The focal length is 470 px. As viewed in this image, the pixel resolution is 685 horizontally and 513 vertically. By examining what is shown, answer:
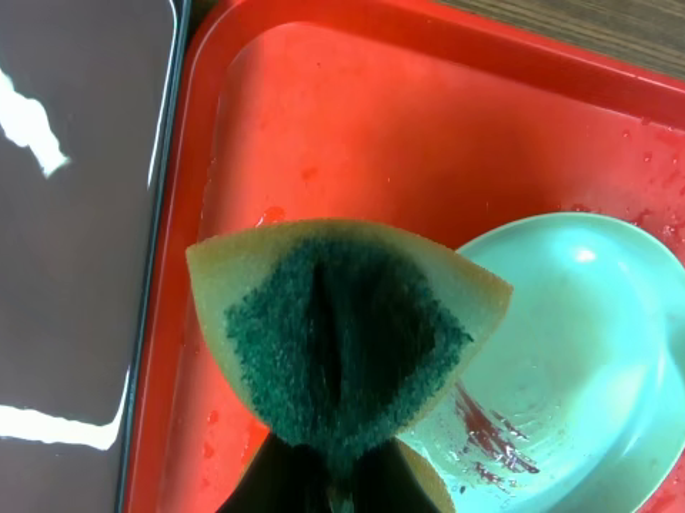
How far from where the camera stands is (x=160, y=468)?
20.5 centimetres

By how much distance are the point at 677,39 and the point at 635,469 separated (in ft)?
0.729

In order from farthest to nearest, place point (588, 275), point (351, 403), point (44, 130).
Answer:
point (588, 275) → point (44, 130) → point (351, 403)

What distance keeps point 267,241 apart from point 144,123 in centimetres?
12.7

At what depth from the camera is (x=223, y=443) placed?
0.210m

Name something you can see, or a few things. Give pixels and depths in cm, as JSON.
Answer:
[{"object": "plate", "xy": [605, 342], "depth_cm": 23.9}]

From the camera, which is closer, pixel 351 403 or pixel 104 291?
pixel 351 403

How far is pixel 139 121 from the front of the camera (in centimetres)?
17.3

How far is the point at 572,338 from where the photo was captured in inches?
9.23

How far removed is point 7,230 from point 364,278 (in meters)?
0.163

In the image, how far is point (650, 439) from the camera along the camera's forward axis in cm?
25.4

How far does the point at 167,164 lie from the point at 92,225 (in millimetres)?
39

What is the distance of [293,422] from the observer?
69mm

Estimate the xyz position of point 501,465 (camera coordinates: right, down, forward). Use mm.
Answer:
(83, 109, 241)

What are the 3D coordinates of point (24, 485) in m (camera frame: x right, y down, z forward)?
(-0.136, 0.098, 0.193)

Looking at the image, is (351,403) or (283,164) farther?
(283,164)

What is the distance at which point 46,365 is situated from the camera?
0.604 feet

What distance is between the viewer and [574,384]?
241mm
